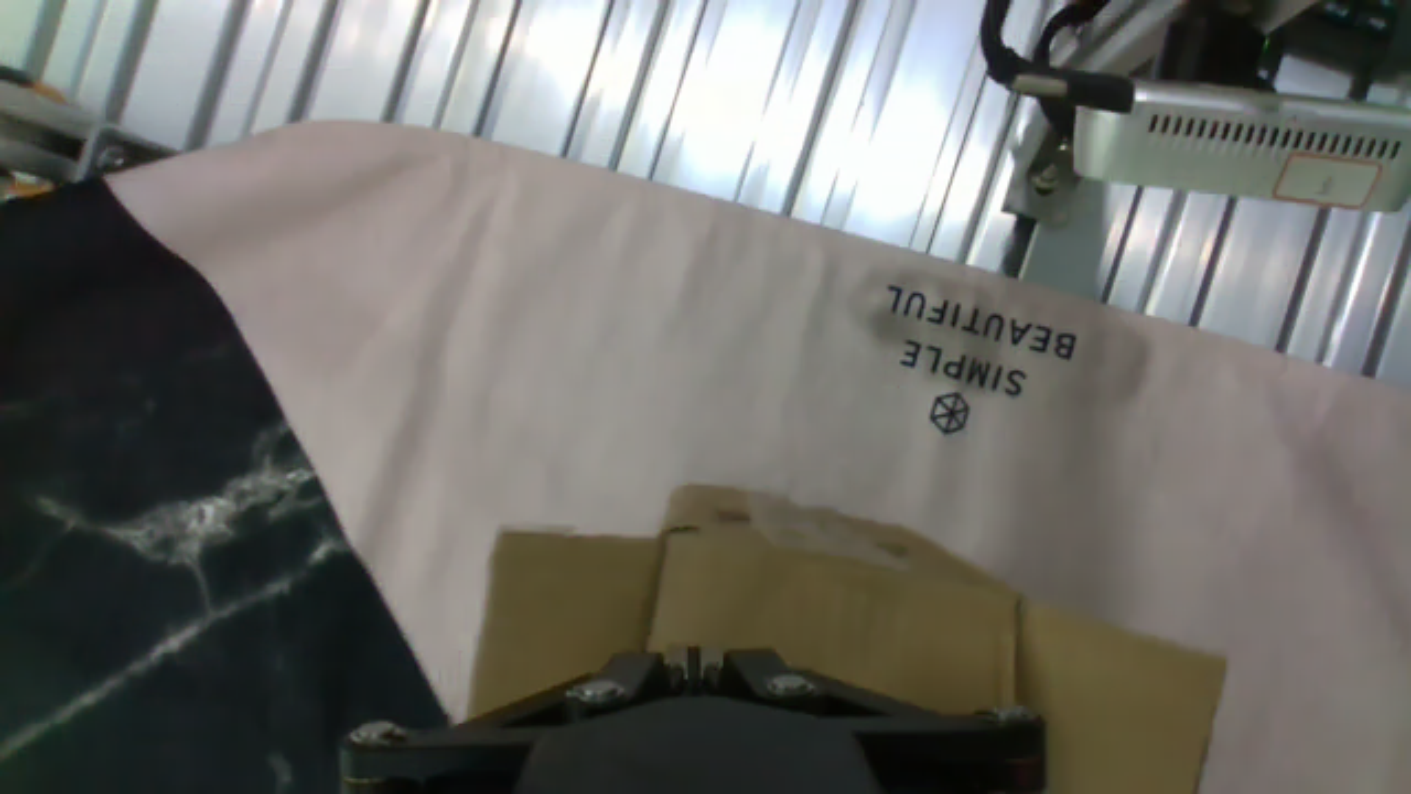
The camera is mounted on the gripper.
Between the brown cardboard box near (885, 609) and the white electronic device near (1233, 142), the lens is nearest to the white electronic device.
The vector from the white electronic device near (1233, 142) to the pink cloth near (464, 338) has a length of 12.0 inches.
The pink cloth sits 17.1 inches from the camera.
